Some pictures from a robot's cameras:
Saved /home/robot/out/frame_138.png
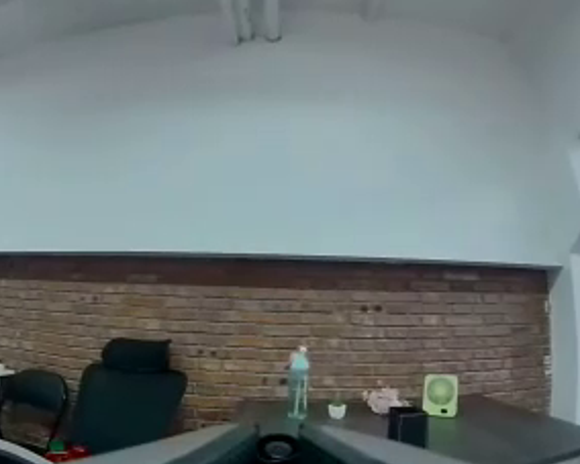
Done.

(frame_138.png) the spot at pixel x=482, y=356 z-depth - 1.36 metres
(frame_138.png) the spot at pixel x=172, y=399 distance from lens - 1.09 metres
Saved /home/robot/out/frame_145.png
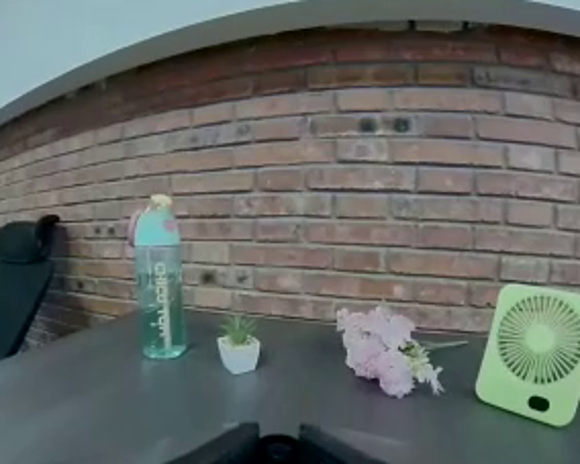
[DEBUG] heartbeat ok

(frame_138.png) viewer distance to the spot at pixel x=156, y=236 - 1.39 metres
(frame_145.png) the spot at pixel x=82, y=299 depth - 0.90 metres
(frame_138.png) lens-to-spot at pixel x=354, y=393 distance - 1.31 metres
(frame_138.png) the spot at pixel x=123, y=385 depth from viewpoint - 1.13 metres
